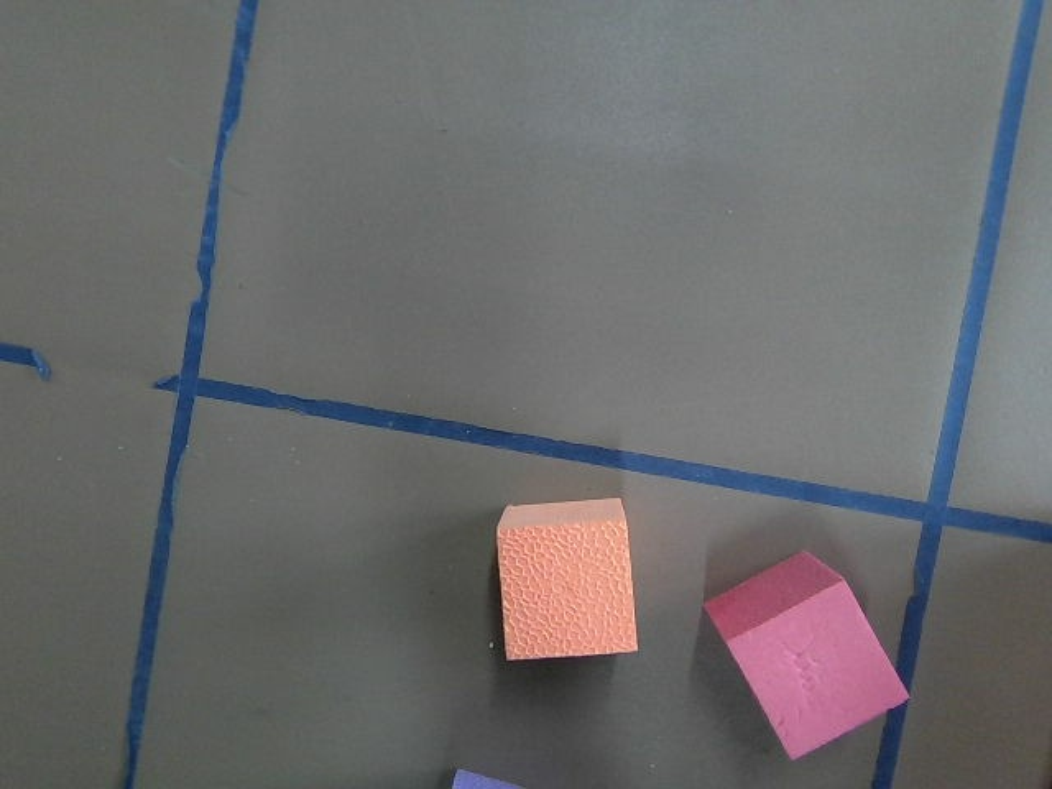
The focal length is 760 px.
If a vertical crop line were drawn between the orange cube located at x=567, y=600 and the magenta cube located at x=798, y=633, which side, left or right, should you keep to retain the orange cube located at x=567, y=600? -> left
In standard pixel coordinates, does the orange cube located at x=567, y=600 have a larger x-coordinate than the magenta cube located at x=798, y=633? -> no
